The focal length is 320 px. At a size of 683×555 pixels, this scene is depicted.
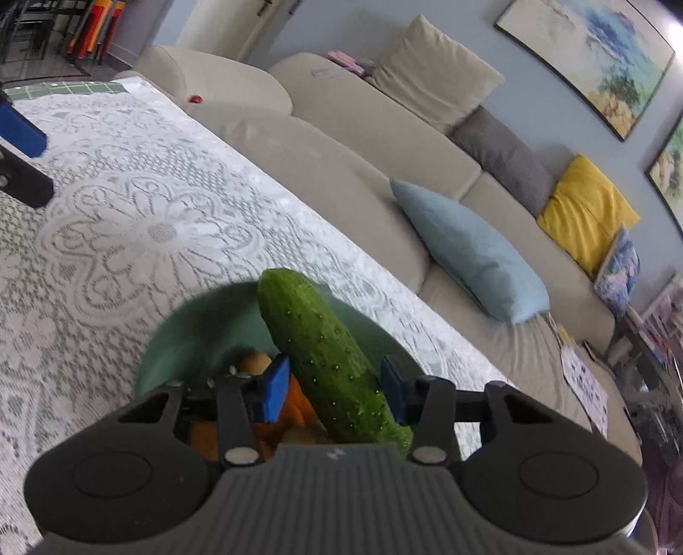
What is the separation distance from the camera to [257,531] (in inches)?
1.44

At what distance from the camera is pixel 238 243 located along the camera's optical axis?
13.83 inches

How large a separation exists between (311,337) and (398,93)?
1.30 metres

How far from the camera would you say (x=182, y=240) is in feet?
0.98

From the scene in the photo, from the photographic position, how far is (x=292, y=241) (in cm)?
42.2

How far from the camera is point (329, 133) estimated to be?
3.797 feet

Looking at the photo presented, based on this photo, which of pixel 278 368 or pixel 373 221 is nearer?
pixel 278 368

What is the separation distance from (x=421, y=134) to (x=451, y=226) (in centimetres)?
63.3

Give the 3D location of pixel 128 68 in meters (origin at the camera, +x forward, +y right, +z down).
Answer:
(1.558, -1.538, -1.618)

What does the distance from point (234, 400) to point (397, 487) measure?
51 millimetres

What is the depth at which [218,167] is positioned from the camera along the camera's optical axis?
1.490 ft

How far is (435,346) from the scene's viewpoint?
0.44m

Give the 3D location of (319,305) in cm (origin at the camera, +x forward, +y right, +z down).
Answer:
(14.8, -0.8, 0.8)

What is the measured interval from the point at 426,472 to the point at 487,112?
4.696 ft

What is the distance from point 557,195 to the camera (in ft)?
3.45

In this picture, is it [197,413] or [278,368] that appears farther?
[278,368]

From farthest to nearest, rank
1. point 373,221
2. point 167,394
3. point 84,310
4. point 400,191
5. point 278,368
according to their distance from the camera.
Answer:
1. point 400,191
2. point 373,221
3. point 84,310
4. point 278,368
5. point 167,394

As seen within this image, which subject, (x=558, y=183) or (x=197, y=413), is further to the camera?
(x=558, y=183)

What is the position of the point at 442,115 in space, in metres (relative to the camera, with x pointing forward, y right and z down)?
(1.110, 0.426, -0.695)

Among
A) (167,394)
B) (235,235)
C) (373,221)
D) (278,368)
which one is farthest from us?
(373,221)

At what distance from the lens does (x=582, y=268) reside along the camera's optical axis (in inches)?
42.14

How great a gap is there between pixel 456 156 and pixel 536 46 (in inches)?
28.06

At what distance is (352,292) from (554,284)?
108.2cm
